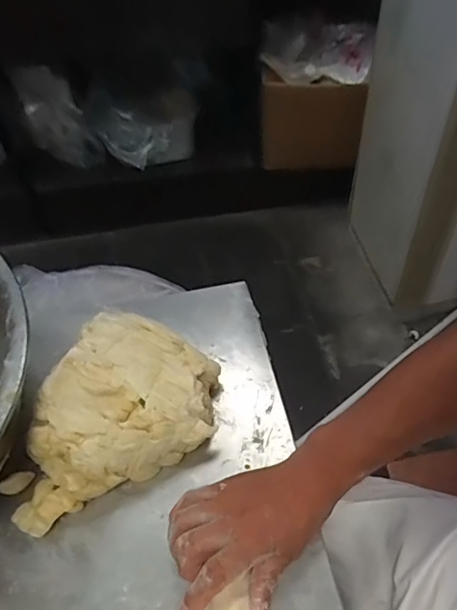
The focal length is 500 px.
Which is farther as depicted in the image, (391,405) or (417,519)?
(417,519)

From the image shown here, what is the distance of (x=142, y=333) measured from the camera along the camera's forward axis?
0.51m

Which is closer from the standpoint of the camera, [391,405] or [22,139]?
[391,405]

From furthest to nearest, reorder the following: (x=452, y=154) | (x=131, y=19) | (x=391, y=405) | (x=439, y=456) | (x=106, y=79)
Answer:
(x=106, y=79) > (x=131, y=19) > (x=452, y=154) > (x=439, y=456) > (x=391, y=405)

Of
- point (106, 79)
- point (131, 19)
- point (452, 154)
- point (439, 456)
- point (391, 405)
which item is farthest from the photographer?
point (106, 79)

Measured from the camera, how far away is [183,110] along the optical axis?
1879 millimetres

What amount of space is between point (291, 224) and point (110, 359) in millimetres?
1418

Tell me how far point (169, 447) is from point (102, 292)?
67.5 cm

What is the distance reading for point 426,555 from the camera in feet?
1.44

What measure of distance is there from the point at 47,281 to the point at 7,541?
2.476 feet

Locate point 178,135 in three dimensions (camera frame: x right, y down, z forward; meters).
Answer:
(-0.146, -0.535, 1.850)

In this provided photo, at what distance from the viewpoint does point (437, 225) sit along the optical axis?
1.48 m

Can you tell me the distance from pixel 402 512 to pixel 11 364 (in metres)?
0.41

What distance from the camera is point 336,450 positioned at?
412 millimetres

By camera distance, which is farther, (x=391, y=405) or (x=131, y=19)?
(x=131, y=19)

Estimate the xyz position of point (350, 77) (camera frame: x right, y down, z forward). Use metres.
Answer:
(0.411, -0.715, 1.757)

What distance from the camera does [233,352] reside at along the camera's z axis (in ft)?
1.82

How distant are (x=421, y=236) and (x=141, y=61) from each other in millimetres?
1041

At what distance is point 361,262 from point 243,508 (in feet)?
5.23

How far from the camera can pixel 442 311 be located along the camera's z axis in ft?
5.62

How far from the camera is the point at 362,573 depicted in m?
0.50

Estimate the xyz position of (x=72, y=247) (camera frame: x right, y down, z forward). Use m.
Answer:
(-0.518, -0.170, 1.889)

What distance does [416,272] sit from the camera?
5.356ft
